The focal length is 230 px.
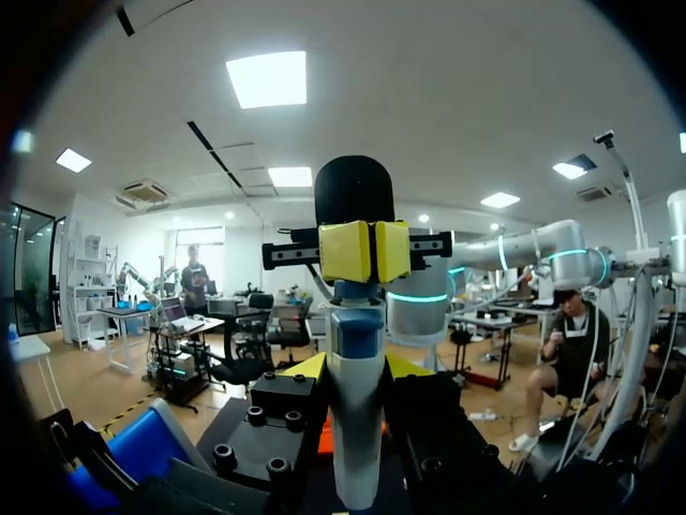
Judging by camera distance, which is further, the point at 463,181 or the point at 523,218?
the point at 523,218

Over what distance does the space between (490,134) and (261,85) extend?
2220 millimetres

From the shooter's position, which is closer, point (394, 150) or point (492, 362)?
point (394, 150)

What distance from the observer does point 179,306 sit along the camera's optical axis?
68.91 inches

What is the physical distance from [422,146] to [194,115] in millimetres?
2421

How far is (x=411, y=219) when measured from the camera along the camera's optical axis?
197.94 inches

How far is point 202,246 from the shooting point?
4.782 m

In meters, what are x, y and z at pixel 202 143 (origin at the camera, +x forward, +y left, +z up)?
(1.770, 1.640, 1.354)

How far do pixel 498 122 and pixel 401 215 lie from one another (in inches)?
124.27

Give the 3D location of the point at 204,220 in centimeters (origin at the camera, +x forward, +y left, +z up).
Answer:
(422.3, 335.6, 108.1)

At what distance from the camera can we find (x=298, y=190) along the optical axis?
3579 mm

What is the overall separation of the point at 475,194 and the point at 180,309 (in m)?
4.615

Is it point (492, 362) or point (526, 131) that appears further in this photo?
point (492, 362)

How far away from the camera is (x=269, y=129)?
6.056ft

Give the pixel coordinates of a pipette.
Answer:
(356, 430)

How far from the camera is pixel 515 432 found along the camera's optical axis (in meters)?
1.042

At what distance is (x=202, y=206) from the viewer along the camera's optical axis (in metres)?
3.367

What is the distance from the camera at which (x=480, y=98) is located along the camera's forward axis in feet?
4.239
